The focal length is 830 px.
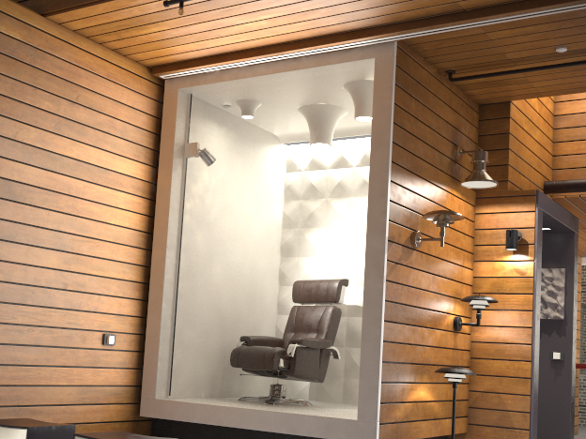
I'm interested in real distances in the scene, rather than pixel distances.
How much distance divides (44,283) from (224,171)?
2.09 metres

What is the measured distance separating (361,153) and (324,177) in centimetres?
42

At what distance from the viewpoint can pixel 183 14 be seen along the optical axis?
18.3 ft

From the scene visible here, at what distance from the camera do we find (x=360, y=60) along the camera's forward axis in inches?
230

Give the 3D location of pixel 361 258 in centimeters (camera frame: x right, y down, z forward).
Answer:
(61, 35, 746)

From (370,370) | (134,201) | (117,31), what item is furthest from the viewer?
(134,201)

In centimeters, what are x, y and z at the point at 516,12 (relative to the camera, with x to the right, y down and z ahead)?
(134, -125, 515)

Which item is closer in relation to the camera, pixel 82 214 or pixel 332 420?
pixel 332 420

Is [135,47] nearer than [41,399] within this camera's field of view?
No

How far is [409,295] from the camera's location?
229 inches

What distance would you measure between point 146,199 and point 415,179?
2.13 m

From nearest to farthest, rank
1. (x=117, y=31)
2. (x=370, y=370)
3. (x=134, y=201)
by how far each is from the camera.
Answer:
(x=370, y=370) → (x=117, y=31) → (x=134, y=201)

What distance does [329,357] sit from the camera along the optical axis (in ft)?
22.5

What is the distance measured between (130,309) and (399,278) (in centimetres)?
211

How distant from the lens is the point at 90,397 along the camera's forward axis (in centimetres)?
594

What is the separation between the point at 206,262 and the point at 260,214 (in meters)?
0.94

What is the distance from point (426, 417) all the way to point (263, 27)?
118 inches

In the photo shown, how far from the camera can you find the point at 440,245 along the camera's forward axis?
19.0 ft

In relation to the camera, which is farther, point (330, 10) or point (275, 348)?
point (275, 348)

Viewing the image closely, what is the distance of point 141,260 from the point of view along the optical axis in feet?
21.2

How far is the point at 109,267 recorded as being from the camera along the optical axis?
20.2 feet

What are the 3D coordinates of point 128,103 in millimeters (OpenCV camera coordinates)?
(-1269, -890, 6425)

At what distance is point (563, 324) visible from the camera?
775 centimetres
